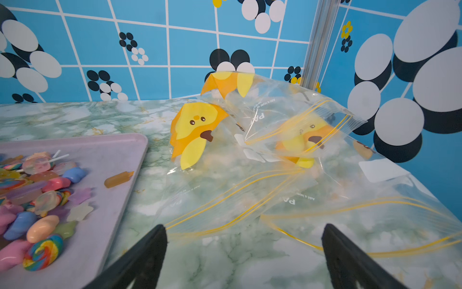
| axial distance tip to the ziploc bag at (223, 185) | 11.6 cm. |
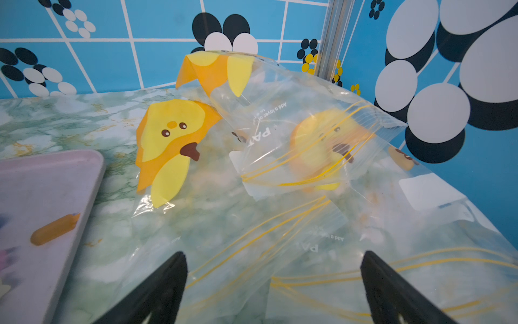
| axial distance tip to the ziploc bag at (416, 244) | 6.8 cm. |
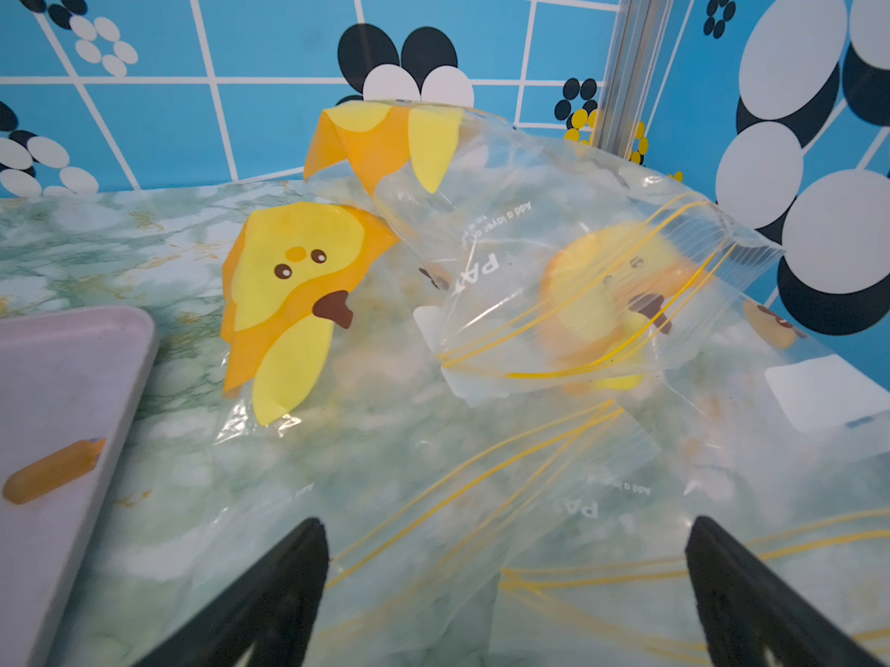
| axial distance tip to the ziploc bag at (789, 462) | 8.7 cm. |
